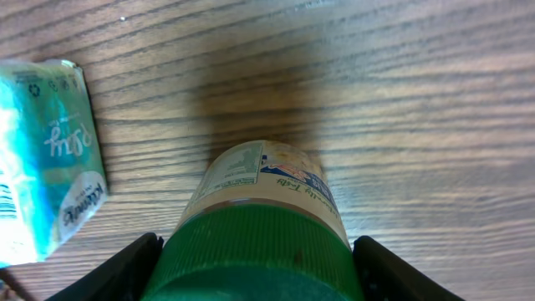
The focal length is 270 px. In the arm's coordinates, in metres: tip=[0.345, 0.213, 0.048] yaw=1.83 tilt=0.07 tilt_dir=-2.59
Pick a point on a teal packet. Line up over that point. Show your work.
Teal packet: at (53, 178)
Going straight down, the gripper lands at: (267, 178)
Error right in the picture ≈ -0.083 m
Error up in the picture ≈ 0.018 m
Picture right, in the arm's axes = (cos(yaw), sin(yaw)) = (cos(1.83), sin(1.83)) = (-0.256, 0.967)
Picture up, in the arm's axes = (-sin(yaw), cos(yaw)) = (-0.967, -0.256)
Move = error right × picture right + error up × picture up = -0.083 × (-0.256, 0.967) + 0.018 × (-0.967, -0.256) = (0.004, -0.085) m
Target = tip + move = (0.345, 0.213) + (0.004, -0.085) = (0.349, 0.128) m
Length of the move = √(0.004² + (-0.085)²) = 0.085 m
Already lined up (within 0.02 m)? 0.085 ≥ 0.02, so no
